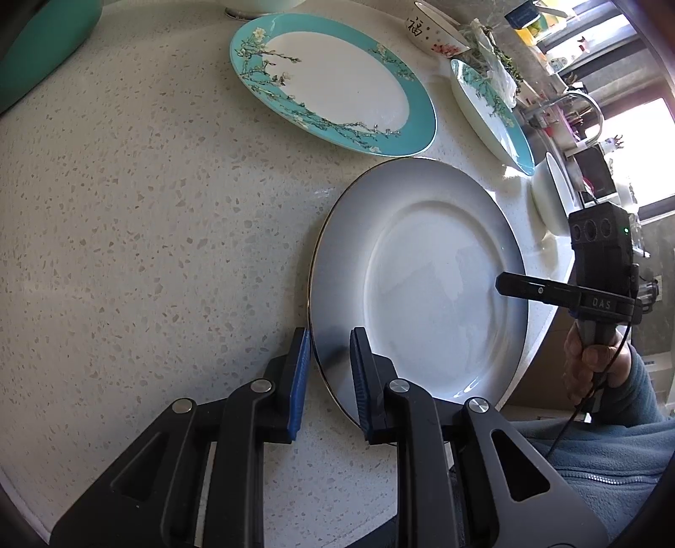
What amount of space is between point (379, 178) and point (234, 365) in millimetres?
128

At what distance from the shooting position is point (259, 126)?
0.144 meters

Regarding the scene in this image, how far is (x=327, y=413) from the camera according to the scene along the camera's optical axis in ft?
0.435

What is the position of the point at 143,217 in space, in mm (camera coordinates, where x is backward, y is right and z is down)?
(-107, -95, -30)

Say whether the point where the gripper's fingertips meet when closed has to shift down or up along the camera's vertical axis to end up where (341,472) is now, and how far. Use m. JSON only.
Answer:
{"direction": "down", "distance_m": 0.087}

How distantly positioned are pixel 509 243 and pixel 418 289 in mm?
112

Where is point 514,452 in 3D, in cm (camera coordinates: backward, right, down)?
(-4.5, 5.0, 4.8)

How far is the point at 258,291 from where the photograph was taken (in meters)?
0.130

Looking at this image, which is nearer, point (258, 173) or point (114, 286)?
point (114, 286)

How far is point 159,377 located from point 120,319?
34 millimetres

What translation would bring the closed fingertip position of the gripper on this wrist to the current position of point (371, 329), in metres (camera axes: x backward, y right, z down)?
(-0.008, 0.023, -0.006)

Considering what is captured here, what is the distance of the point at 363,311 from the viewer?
5.41 inches

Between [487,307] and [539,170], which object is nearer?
[487,307]

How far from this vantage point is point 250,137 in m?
0.140

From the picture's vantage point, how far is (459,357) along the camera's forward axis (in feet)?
0.524

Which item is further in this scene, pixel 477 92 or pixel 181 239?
pixel 477 92

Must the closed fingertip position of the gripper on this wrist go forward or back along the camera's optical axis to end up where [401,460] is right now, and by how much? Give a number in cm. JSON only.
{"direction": "back", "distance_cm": 8.0}

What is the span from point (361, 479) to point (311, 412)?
6.7 centimetres

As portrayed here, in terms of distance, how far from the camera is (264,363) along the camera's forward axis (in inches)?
4.90

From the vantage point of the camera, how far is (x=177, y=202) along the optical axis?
11.7 cm

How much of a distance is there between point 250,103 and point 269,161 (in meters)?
0.052

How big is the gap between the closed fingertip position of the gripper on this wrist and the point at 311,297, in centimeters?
2.7

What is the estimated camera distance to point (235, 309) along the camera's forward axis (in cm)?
12.3

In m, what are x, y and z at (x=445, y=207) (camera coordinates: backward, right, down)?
(-0.167, 0.082, -0.048)

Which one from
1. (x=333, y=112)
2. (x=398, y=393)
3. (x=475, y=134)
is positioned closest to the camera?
(x=398, y=393)

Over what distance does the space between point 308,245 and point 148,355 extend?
10.4cm

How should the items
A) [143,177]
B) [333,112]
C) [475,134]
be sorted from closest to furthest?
[143,177], [333,112], [475,134]
